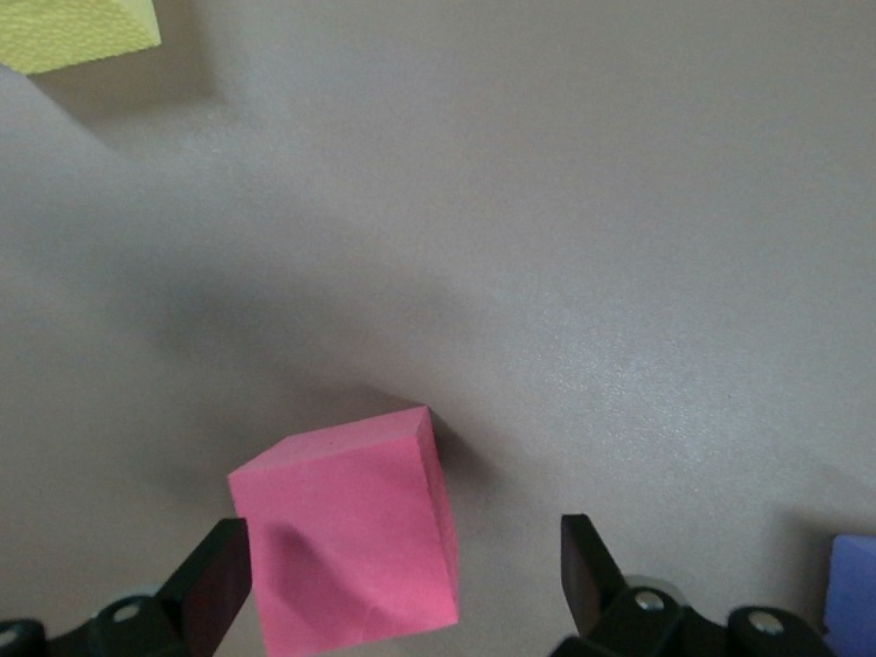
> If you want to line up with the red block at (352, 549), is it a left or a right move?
left
